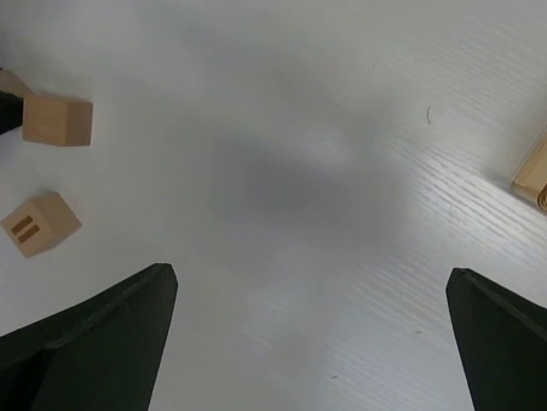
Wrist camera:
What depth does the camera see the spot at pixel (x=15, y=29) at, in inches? About 13.4 in from the camera.
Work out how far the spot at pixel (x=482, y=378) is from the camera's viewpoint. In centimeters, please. The depth is 11.4 cm.
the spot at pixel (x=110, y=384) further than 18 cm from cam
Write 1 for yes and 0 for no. 0
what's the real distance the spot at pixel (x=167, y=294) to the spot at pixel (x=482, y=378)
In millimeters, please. I get 91 mm.
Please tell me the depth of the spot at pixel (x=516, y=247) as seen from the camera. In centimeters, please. The camera is 29.7 cm from the spot at pixel (x=516, y=247).
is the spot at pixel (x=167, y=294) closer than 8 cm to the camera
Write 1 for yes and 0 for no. 0
